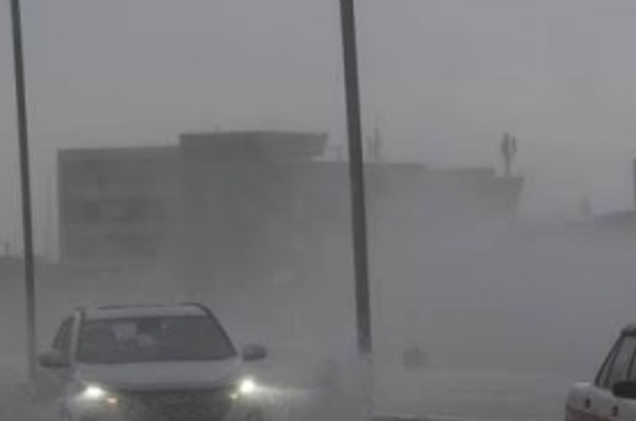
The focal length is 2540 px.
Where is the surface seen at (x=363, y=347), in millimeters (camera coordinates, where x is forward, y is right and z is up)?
(33089, 593, -1780)

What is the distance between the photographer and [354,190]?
108 feet

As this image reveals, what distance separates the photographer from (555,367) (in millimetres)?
77300

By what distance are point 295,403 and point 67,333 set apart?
324 centimetres

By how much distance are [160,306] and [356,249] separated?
14.5 feet

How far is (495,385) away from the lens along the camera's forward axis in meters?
62.1

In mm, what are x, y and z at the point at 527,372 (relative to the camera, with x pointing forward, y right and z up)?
(76012, 6281, -4847)

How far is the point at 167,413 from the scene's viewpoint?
27279 millimetres

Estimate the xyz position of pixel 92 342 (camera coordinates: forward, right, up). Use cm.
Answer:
(2857, -253, -148)

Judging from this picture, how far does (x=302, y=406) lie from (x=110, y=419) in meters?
4.88

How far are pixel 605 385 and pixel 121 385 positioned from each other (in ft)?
31.6

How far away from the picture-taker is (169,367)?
27.9 m

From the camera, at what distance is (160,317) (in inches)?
1146

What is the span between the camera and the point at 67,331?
29.6m

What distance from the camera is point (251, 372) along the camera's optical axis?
28655mm

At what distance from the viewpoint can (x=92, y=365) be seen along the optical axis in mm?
28018

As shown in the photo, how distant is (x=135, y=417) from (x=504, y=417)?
14.3 m
